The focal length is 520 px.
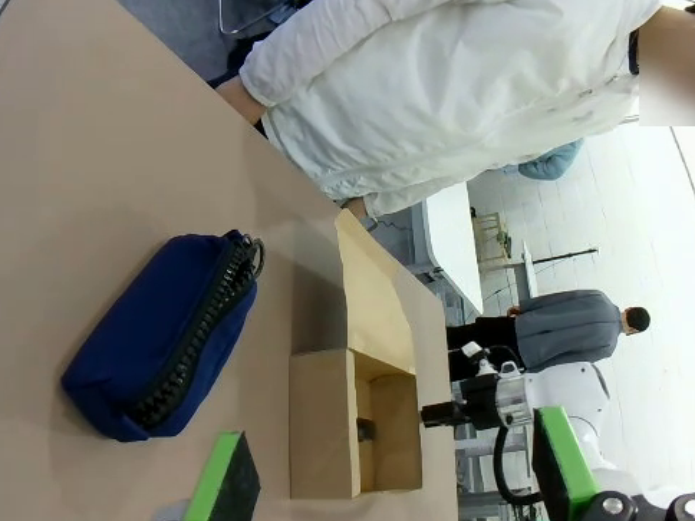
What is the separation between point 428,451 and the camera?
102.3 centimetres

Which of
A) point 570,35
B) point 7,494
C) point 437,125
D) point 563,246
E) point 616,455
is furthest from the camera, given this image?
point 563,246

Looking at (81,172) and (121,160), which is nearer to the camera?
(81,172)

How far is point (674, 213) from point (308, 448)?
4609mm

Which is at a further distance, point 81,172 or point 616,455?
point 616,455

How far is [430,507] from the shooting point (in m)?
0.967

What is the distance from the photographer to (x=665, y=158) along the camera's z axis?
4.235 meters

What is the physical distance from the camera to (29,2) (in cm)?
36.2

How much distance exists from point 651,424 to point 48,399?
4.410 m

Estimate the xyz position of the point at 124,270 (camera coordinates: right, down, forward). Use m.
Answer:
(-0.200, 0.007, 0.437)

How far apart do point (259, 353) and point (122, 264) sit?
21.4 cm

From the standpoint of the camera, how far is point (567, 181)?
4.635 m

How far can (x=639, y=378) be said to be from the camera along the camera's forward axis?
148.41 inches

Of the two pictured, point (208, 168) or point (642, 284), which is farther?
point (642, 284)

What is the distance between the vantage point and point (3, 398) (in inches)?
11.93

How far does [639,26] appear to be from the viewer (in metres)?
0.628

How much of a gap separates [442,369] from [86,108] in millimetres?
991

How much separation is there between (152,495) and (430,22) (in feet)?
2.196

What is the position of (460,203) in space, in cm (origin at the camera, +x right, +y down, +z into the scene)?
(38.5, -19.9, 175.1)

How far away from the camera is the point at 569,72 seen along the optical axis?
66.5 cm

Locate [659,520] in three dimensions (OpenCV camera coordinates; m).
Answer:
(0.068, 0.057, 0.090)

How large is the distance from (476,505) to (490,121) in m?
2.572

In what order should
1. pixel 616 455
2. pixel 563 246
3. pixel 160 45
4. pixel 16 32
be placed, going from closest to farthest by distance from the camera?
1. pixel 16 32
2. pixel 160 45
3. pixel 616 455
4. pixel 563 246
